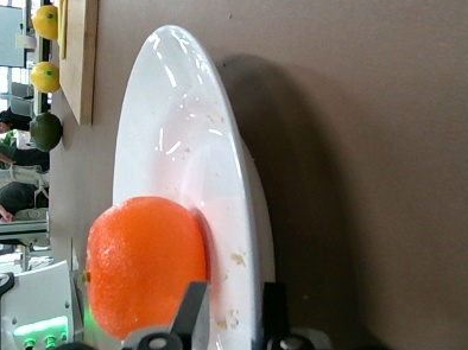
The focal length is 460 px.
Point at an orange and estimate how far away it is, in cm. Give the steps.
Position in the image: (146, 248)
Endpoints: (87, 272), (206, 260)
Apparent size = √((206 - 87)² + (272 - 260)²) = 120 px
Real size ≈ 5.9 cm
Depth = focal length · real size / apparent size = 460 · 5.9 / 120 = 22.6 cm
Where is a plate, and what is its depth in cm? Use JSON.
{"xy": [183, 153], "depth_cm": 26.0}
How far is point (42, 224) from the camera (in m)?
1.41
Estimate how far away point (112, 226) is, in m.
0.23
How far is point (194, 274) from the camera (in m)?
0.22
